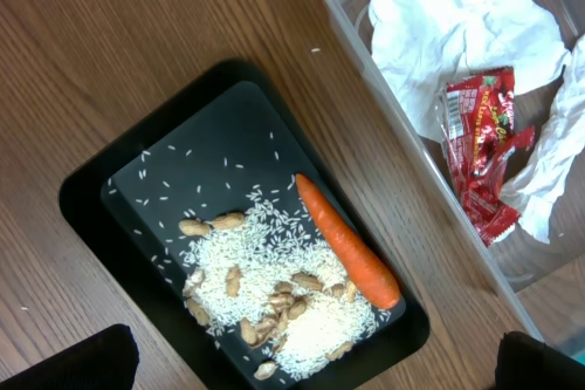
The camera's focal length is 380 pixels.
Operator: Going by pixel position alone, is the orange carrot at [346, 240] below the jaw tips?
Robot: no
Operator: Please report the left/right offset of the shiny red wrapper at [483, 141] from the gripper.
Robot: right: 128mm
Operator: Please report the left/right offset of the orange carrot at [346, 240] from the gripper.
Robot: right: 23mm
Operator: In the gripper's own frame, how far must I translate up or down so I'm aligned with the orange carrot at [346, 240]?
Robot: down: 87mm
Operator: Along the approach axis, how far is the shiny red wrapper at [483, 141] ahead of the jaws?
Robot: around 218mm
